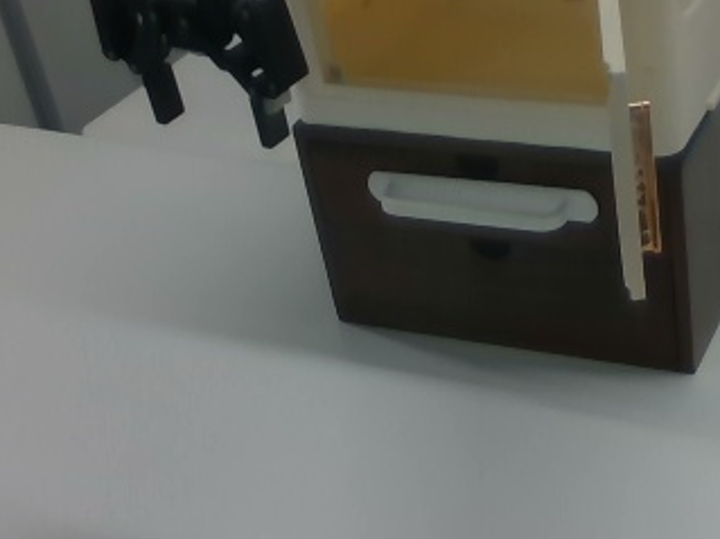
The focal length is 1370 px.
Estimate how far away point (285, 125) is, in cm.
86.7
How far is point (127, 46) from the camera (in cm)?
89.7
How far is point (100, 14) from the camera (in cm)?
87.9
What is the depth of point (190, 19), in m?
0.828
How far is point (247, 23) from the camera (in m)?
0.811
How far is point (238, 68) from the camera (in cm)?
83.8
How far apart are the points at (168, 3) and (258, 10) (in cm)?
7.1
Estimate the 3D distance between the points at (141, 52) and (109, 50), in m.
0.036
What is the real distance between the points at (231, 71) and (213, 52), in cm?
1.5
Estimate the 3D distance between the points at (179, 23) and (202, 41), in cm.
1.7
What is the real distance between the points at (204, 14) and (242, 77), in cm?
4.4
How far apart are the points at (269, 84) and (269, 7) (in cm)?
4.6
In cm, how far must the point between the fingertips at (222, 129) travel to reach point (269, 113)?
5.9
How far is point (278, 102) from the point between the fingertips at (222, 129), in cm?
6.1
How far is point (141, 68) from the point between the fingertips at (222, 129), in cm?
6.4
